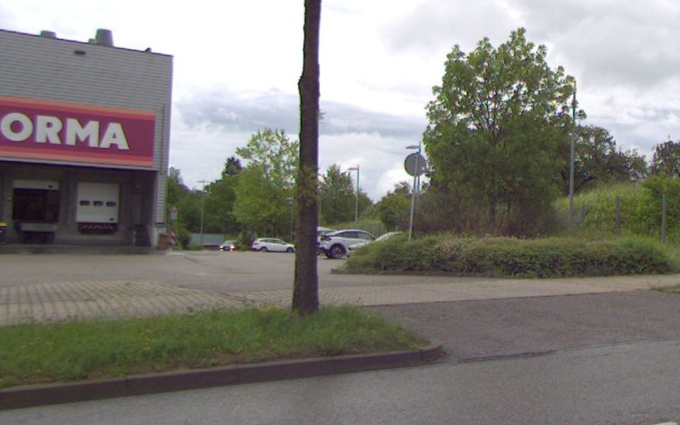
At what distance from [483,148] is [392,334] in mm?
13624

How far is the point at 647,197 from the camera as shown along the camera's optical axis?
24.9 meters

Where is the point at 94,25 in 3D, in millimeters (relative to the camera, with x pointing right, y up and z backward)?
(-16050, 12070, -54177)

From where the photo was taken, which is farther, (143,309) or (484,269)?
(484,269)

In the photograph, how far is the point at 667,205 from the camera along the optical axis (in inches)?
971

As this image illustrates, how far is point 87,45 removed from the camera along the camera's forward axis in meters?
51.5

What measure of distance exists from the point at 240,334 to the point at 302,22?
3622mm

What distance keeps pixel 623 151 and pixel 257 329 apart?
200 feet

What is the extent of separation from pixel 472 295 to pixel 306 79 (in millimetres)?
4407

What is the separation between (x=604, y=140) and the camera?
208ft

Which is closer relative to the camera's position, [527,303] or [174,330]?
[174,330]

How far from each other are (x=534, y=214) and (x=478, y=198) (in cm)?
191

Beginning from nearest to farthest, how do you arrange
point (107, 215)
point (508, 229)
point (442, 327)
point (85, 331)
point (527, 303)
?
point (85, 331) → point (442, 327) → point (527, 303) → point (508, 229) → point (107, 215)

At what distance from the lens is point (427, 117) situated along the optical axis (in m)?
23.1

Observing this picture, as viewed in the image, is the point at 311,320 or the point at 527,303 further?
the point at 527,303

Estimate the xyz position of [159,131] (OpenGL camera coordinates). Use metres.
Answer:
(-11.71, 5.17, -53.39)

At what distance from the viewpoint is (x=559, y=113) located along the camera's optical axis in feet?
73.8

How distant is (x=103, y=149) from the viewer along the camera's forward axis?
2045 inches

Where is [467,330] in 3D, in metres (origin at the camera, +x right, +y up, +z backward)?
(1.63, -1.44, -9.61)

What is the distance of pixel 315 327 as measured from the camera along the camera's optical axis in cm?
872

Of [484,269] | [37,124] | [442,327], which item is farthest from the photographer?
[37,124]

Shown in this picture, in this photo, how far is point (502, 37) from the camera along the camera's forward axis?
2282 centimetres

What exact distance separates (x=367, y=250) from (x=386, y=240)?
102 centimetres
